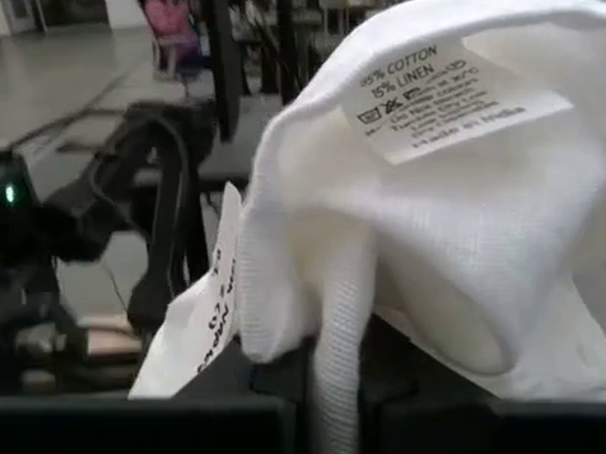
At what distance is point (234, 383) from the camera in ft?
0.204

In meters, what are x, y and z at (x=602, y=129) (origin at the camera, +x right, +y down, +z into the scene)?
(0.058, -0.019, 0.100)

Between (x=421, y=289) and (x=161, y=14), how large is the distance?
15.551ft

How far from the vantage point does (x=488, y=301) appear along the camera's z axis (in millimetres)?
83

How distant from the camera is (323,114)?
85 mm

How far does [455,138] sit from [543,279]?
0.028 m

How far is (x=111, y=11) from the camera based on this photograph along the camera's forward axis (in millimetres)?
5435

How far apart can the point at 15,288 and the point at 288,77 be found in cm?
123.4

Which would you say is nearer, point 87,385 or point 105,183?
point 105,183

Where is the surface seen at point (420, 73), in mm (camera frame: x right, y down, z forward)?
(21, -28, 90)

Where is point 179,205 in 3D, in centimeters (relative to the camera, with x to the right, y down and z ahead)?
(-16.0, -2.8, 62.8)

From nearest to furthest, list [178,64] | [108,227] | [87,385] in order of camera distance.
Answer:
[108,227] → [87,385] → [178,64]

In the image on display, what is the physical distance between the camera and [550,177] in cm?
9.1

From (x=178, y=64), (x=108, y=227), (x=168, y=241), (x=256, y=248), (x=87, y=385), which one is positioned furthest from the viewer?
(x=178, y=64)

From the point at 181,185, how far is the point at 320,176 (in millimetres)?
564

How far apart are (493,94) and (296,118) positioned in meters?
0.037

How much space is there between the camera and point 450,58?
91 millimetres

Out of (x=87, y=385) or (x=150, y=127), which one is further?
(x=87, y=385)

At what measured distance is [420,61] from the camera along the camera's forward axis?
90 mm

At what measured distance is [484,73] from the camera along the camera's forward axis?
0.093 m

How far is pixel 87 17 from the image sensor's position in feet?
18.036

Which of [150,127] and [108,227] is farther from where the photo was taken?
[150,127]

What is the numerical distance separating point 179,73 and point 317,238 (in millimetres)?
4475
